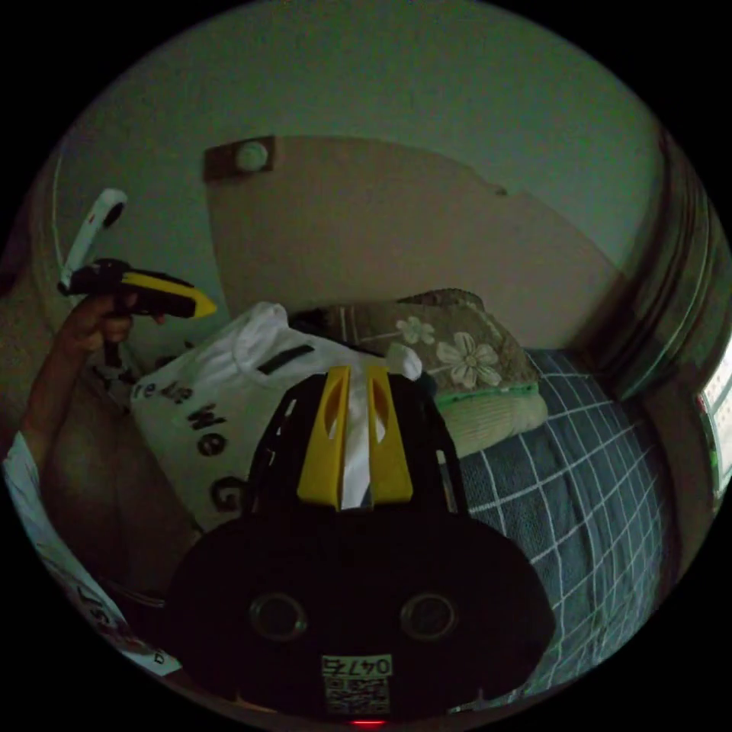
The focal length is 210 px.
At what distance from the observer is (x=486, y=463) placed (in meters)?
0.44

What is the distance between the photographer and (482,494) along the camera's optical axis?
391 mm

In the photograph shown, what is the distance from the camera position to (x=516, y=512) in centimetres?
36.0

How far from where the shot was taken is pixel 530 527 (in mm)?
332

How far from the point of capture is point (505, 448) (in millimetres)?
477

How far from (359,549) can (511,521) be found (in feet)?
1.76

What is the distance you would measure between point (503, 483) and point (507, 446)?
0.363 feet

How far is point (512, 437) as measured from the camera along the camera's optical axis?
19.74 inches

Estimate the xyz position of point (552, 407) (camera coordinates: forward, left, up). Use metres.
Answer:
(0.597, -0.674, -0.129)

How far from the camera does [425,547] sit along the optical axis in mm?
42

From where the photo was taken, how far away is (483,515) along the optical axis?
0.36 m

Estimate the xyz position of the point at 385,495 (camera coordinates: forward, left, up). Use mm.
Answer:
(60, -6, -39)

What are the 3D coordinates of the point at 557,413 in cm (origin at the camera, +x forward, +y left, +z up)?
(58.1, -69.0, -15.0)

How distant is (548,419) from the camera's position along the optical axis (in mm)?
557
